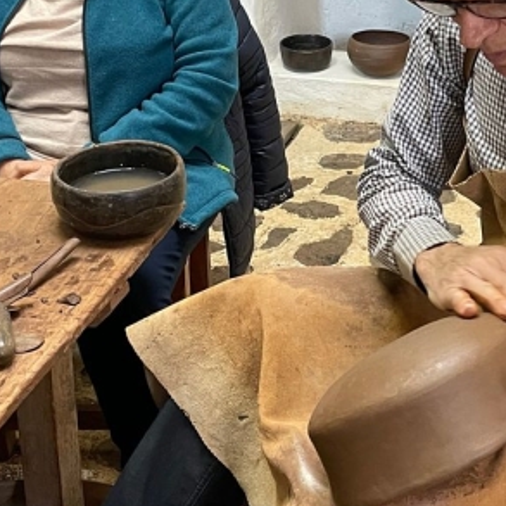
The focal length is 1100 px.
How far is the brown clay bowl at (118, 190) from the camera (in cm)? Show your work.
Endpoints: (49, 190), (186, 190)
True size ≈ 21.8 cm
Size in the image = 186 − 49 = 137 px
Depth = focal length × true size / size in the image = 1100 × 21.8 / 137 = 175.0 cm
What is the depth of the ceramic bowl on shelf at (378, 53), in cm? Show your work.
Endpoints: (346, 50), (409, 50)
True size ≈ 25.8 cm
Size in the image = 409 − 346 = 63 px
Depth = focal length × true size / size in the image = 1100 × 25.8 / 63 = 450.5 cm
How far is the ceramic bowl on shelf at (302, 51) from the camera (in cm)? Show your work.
Endpoints: (279, 50), (332, 50)
True size ≈ 22.5 cm
Size in the image = 332 − 279 = 53 px
Depth = focal length × true size / size in the image = 1100 × 22.5 / 53 = 467.0 cm
